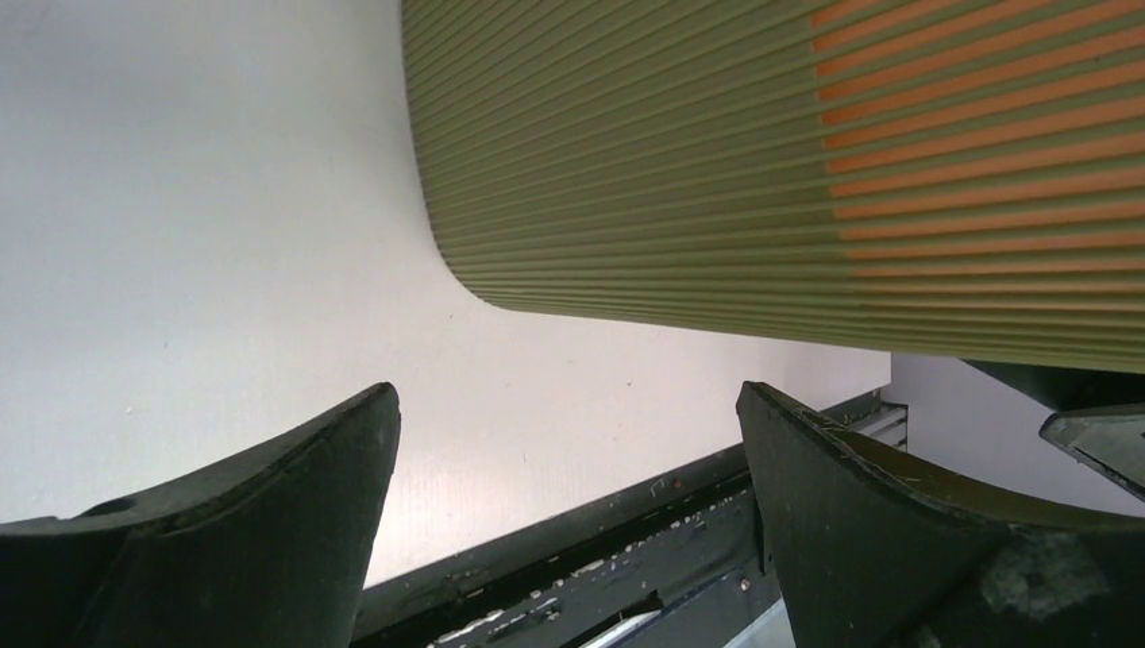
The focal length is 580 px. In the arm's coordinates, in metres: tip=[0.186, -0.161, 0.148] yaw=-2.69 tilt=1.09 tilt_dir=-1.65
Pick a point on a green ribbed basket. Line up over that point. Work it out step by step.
Green ribbed basket: pixel (817, 172)
Going straight down, the gripper lands at: (339, 366)
Gap right in the image ≈ 0.036 m
Gap up in the image ≈ 0.055 m
Image right, in the arm's axes = (cos(yaw), sin(yaw)) = (cos(-2.69), sin(-2.69)) = (-0.900, -0.436)
Image up, in the arm's axes = (-sin(yaw), cos(yaw)) = (0.436, -0.900)
Move = gap right × image right + gap up × image up = 0.036 × (-0.900, -0.436) + 0.055 × (0.436, -0.900) = (-0.008, -0.065) m
Target = tip + move = (0.186, -0.161) + (-0.008, -0.065) = (0.178, -0.226) m
Distance to move = √((-0.008)² + (-0.065)²) = 0.065 m
Lined up already (within 0.02 m)? 0.065 ≥ 0.02, so no
